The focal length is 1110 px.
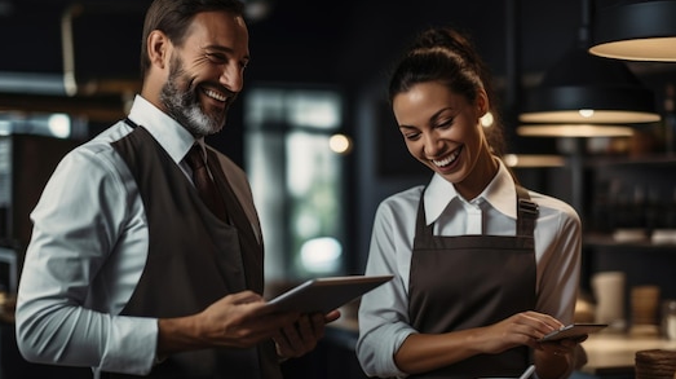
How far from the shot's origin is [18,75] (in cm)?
1008

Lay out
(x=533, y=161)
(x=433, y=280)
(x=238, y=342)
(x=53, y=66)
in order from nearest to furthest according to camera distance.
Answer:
(x=238, y=342) < (x=433, y=280) < (x=533, y=161) < (x=53, y=66)

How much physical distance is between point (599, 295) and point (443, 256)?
337 centimetres

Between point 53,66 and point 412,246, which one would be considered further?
point 53,66

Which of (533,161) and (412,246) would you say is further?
(533,161)

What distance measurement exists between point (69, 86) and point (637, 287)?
5011 mm

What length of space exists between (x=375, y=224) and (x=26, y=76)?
7798mm

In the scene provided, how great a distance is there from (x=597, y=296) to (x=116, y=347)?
425 cm

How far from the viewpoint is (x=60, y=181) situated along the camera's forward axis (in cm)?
234

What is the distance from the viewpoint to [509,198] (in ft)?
9.53

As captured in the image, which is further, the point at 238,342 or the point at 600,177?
the point at 600,177

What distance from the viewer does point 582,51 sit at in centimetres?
398

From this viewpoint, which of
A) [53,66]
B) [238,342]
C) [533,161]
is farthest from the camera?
[53,66]

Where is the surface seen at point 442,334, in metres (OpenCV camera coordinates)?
(0.26, 0.36, 2.77)

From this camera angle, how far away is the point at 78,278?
2286mm

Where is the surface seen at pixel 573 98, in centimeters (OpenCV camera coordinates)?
(81, -31, 380)

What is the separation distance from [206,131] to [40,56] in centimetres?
805

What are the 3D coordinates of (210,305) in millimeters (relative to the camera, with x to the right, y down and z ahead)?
(-274, 249, 2382)

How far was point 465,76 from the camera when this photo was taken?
2.86 metres

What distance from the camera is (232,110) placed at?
436 inches

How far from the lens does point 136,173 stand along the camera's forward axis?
95.4 inches

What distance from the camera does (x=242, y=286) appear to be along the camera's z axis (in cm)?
252

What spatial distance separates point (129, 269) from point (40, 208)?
23 centimetres
